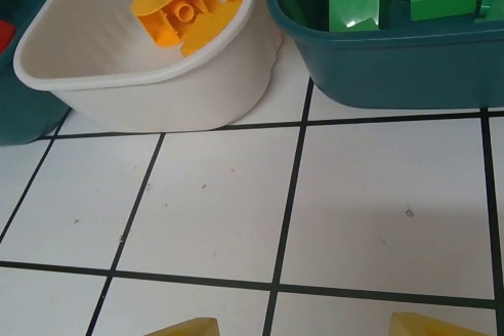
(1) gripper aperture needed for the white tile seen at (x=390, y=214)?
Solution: About 9.4 centimetres
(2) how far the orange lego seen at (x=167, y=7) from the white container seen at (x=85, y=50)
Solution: About 6.8 centimetres
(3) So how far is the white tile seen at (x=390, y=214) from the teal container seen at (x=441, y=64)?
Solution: About 7.3 centimetres
